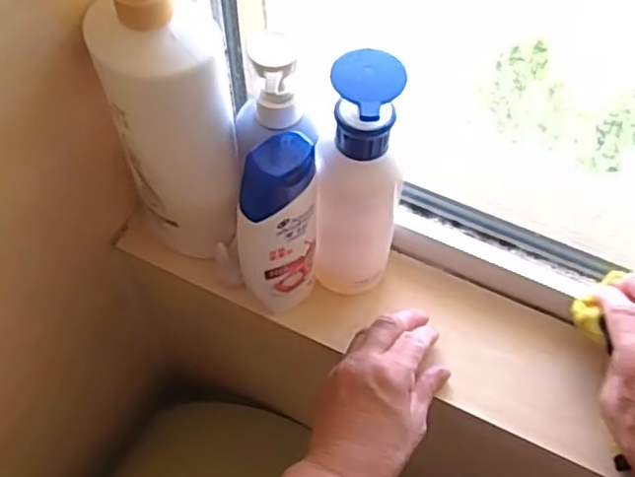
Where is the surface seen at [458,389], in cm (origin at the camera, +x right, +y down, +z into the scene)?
(11.1, 11.9, 51.5)

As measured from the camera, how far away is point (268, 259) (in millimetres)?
452

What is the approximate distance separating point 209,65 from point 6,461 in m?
0.375

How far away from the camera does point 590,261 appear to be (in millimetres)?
509

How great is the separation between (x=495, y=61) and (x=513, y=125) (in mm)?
63

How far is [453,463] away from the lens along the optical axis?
1.303 metres

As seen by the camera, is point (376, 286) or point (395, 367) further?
point (376, 286)

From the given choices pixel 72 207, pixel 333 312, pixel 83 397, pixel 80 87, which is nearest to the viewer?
pixel 80 87

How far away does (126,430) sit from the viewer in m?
0.716

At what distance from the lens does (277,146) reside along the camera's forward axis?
401mm

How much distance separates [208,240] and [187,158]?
88mm

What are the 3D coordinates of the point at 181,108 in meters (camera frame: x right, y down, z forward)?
(-0.084, -0.080, 0.405)

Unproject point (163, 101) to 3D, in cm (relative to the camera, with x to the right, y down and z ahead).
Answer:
(-9.5, -8.4, 40.2)

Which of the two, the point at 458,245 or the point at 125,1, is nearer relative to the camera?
the point at 125,1

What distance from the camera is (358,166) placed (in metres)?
0.422

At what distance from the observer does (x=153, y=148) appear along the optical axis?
1.466 ft

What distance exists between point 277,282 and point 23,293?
187 mm

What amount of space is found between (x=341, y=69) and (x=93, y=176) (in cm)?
21.8

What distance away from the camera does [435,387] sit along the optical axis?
1.565 feet

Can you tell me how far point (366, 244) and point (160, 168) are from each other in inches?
6.22

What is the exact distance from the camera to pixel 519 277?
51.8cm

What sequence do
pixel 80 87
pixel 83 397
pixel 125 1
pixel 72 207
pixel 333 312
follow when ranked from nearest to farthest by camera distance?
pixel 125 1 < pixel 80 87 < pixel 72 207 < pixel 333 312 < pixel 83 397
